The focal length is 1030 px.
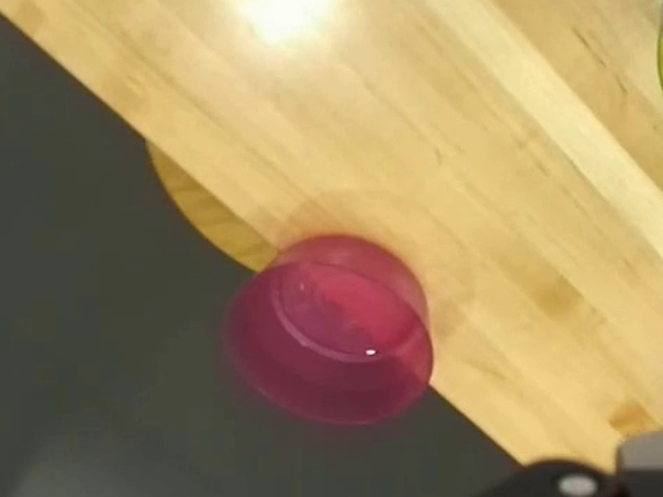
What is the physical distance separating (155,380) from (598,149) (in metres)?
1.665

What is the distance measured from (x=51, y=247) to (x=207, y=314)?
28.8 cm

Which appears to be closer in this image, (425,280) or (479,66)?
(479,66)

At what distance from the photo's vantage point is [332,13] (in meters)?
0.523

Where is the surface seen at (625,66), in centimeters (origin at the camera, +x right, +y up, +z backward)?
(14.4, 9.0, -49.6)

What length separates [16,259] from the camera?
2004 millimetres

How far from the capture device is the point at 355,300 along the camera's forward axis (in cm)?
60.8

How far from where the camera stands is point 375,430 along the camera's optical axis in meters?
2.030

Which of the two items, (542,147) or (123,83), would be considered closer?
(542,147)

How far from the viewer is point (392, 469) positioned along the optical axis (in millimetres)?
2078

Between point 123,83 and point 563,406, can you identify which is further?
point 563,406

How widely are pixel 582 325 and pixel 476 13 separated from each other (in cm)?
19.6

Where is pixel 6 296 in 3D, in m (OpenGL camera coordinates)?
(-0.579, -0.092, -2.061)

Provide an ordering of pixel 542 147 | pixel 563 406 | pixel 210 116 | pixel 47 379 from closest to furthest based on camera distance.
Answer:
pixel 542 147 < pixel 210 116 < pixel 563 406 < pixel 47 379

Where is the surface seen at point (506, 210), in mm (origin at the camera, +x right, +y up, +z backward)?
(95, 21, -561)

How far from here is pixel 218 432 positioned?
84.23 inches

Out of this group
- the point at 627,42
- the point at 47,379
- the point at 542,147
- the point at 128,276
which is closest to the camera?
the point at 627,42

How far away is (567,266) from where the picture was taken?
1.870 ft

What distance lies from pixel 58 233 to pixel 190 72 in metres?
1.437

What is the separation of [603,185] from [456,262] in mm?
99

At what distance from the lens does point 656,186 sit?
0.527 meters

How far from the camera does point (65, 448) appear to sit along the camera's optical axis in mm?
2265

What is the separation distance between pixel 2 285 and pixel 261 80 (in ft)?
5.249
